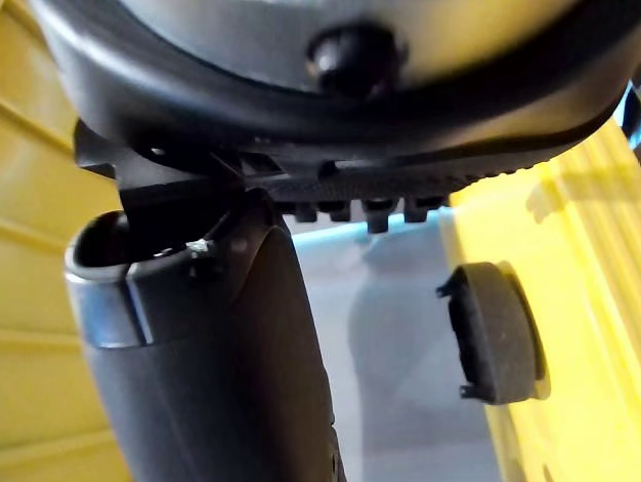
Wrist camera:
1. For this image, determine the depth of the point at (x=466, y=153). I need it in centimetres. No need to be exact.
6 cm
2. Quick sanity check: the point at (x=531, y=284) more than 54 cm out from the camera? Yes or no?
no
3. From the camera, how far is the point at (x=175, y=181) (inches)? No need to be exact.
3 in
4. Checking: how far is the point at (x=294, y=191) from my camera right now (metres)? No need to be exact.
0.08 m
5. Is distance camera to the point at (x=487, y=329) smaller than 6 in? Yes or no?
no
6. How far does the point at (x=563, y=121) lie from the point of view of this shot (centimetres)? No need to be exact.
6 cm
